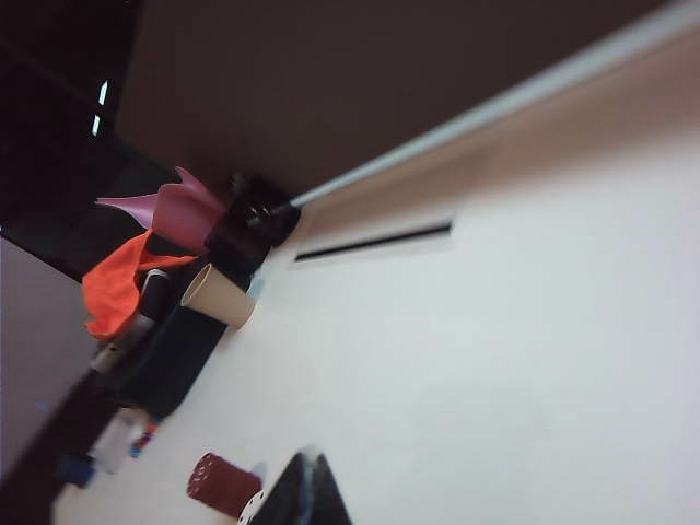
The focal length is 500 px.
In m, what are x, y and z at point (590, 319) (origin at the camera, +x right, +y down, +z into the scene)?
(0.132, 0.033, 0.283)

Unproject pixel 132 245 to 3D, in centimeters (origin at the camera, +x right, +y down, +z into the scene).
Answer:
(-39.0, -2.7, 87.1)

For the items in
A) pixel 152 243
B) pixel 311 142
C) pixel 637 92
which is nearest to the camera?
pixel 637 92

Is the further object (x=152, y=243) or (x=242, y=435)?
(x=152, y=243)

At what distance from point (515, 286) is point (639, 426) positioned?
0.419 feet

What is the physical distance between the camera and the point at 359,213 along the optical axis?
646 millimetres

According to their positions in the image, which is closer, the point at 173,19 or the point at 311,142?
the point at 173,19

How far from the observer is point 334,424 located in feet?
1.396

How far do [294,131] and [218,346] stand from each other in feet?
1.197

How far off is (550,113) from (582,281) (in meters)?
0.175

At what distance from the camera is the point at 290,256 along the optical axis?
30.87 inches

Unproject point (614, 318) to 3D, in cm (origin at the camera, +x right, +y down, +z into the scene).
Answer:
(14.0, 3.1, 27.1)

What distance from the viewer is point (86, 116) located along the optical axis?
324.3 centimetres

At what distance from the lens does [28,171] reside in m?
3.196

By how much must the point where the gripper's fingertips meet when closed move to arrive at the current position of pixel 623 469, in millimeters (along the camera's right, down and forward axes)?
(131, 58, 133)

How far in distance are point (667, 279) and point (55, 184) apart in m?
3.696

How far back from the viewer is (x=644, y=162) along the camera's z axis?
0.305 m

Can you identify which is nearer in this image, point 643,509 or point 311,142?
point 643,509

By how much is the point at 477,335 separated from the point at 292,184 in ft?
1.810

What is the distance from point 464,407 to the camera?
1.057 feet

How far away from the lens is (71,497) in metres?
0.937

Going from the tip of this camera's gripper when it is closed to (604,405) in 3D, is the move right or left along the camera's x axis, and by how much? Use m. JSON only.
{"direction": "right", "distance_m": 0.133}

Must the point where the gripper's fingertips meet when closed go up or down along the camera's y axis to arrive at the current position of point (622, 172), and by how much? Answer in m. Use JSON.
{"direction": "up", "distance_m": 0.093}

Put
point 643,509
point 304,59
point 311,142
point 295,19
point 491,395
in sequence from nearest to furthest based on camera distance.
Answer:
point 643,509
point 491,395
point 295,19
point 304,59
point 311,142

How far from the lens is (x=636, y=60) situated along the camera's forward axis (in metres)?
0.355

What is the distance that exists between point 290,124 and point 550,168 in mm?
390

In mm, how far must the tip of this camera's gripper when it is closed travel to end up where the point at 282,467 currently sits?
387
